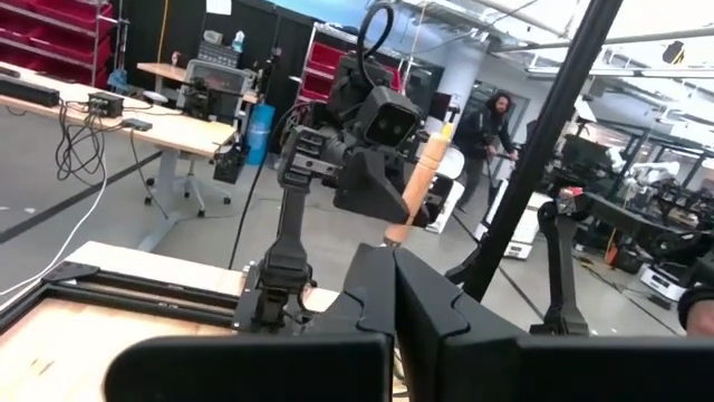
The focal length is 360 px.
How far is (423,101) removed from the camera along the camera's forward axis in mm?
4739

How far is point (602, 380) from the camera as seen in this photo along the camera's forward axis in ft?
0.118

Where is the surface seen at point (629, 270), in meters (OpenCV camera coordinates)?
(3.536, 0.871, 4.684)

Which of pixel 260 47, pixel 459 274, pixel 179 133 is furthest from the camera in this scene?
pixel 260 47

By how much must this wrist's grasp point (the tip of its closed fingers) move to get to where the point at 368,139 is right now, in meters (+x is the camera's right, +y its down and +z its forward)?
(-0.002, -0.083, 0.243)

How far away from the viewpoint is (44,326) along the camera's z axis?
53.9 centimetres

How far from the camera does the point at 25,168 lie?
2.575m

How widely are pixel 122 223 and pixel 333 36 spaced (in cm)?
283.4

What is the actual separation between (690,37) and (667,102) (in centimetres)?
121.0

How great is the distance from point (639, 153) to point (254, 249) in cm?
509.7

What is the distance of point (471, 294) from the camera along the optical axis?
677 mm

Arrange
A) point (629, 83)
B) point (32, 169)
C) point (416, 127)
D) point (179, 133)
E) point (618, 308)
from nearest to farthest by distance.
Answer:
point (416, 127) → point (179, 133) → point (32, 169) → point (618, 308) → point (629, 83)

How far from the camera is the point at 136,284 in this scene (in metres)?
0.659

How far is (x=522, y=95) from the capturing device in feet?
16.381

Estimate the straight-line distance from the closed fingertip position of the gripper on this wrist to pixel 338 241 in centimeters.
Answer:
305.8

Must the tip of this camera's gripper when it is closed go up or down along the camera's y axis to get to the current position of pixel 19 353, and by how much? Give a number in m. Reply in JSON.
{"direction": "down", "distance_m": 0.186}

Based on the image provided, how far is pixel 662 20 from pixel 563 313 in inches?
173.09

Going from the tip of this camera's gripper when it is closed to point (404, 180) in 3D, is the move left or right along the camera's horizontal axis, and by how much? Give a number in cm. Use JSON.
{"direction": "right", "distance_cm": 3.1}

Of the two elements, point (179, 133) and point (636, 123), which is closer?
point (179, 133)

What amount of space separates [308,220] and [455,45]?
3.197 metres

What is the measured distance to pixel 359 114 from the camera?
37.2 cm

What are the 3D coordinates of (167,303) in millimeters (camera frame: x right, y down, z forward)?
(-343, 177, 641)

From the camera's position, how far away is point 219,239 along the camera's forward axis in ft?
8.250

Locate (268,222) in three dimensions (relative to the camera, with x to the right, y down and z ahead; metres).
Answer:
(-0.760, 0.153, 2.996)

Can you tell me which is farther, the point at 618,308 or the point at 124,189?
the point at 618,308

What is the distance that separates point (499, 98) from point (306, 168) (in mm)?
5050
